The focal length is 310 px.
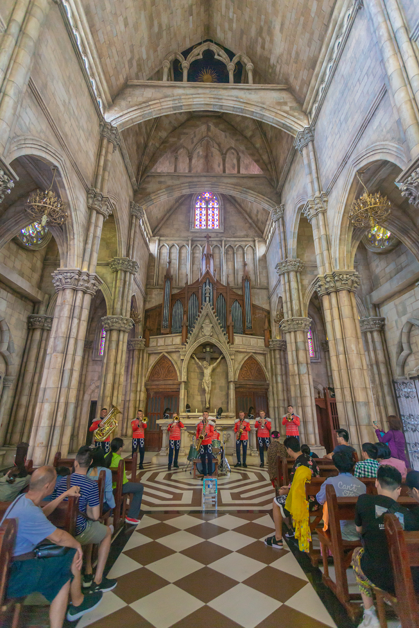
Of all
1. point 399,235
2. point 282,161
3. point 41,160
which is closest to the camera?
point 41,160

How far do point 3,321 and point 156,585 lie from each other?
443 inches

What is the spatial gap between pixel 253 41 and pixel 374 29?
8238 mm

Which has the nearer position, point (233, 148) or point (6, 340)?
point (6, 340)

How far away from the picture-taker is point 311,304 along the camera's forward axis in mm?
18469

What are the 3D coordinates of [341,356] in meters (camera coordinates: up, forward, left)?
(-1.14, 8.17, -3.50)

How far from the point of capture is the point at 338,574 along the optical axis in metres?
2.74

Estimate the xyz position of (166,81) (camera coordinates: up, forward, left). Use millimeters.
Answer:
(9392, 12391, 1723)

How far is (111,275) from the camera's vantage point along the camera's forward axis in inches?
534

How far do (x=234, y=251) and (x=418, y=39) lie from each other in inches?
614

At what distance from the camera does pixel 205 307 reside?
54.4ft

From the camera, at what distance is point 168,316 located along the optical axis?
17844 millimetres

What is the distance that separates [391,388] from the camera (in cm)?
1159

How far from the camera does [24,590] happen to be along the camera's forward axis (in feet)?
6.70

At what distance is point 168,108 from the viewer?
12.1 m

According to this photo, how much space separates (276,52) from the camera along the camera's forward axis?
1171cm

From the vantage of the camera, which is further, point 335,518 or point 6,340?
point 6,340

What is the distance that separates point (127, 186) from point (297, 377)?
37.2 ft

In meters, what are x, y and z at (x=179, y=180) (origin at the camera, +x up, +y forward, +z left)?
(7.34, 16.89, 1.63)

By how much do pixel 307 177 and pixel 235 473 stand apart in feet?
32.1

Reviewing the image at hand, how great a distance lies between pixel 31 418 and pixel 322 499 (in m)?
12.0

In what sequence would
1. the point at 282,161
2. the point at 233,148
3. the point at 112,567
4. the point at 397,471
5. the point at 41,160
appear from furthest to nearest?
the point at 233,148 > the point at 282,161 > the point at 41,160 > the point at 112,567 > the point at 397,471

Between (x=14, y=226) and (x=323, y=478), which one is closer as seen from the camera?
(x=323, y=478)
